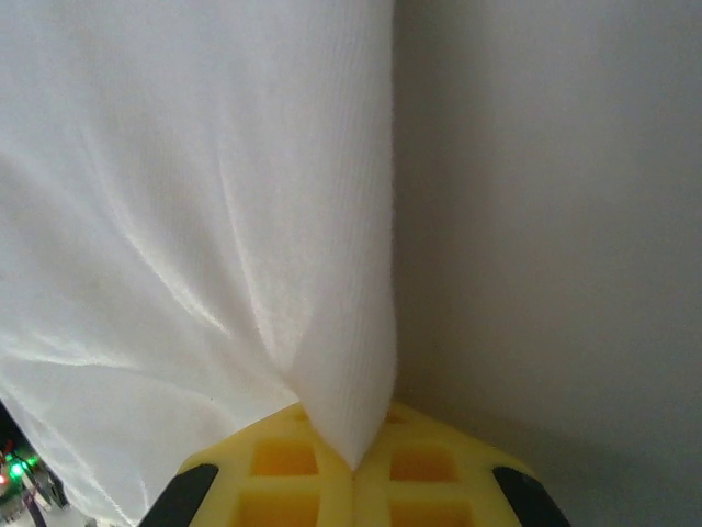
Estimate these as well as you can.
Operator: Could you tell me how far apart the surface at (587,395) and the surface at (291,186) really are?
a) 2.3 inches
b) 15.8 inches
c) 4.4 inches
d) 8.3 inches
Robot: a
Operator: camera to the surface at (614,282) distance pls
a) 2.3 inches
b) 3.7 inches
c) 5.9 inches
d) 9.3 inches
Robot: a
Operator: So how far away from us is the surface at (563,210) in this picture?
a) 0.3 inches
b) 1.2 inches
c) 0.6 inches
d) 2.4 inches
Robot: d
Operator: Is the separation between the surface at (53,197) and the camera under 8 inches?
a) Yes
b) No
Robot: a
Operator: Estimate how far the surface at (346,34) lies from the surface at (563,210) in the physical scene.
a) 0.9 inches
b) 2.7 inches
c) 0.5 inches
d) 1.5 inches
Robot: d
Operator: is the surface at (587,395) closer than 1.4 inches to the camera
a) Yes
b) No
Robot: b
